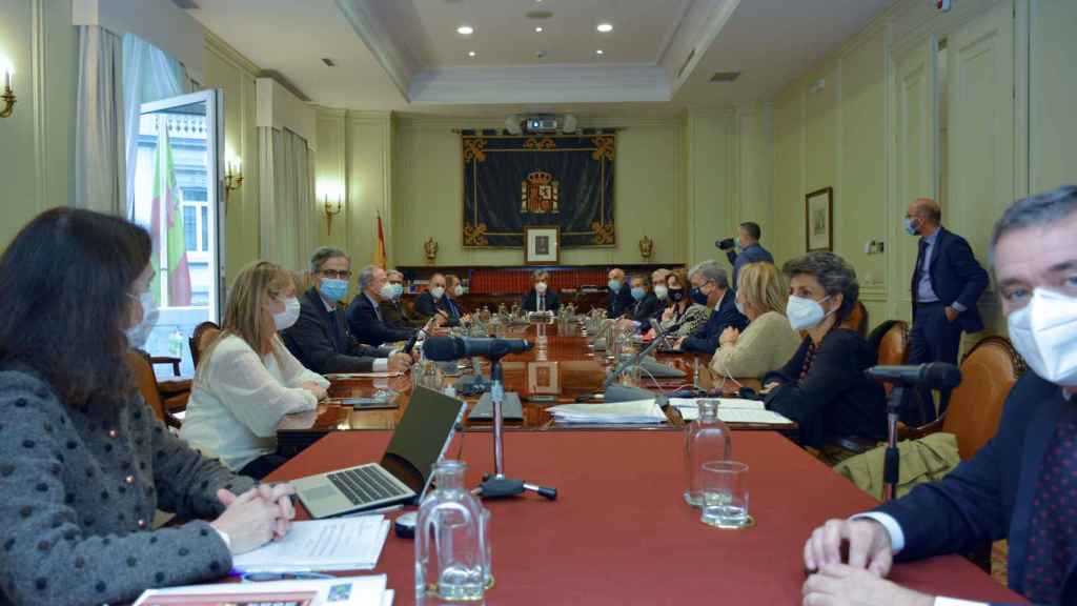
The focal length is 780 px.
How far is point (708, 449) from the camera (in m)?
1.448
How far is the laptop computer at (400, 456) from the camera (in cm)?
141.9
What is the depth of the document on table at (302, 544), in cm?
111.4
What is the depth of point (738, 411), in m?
2.248
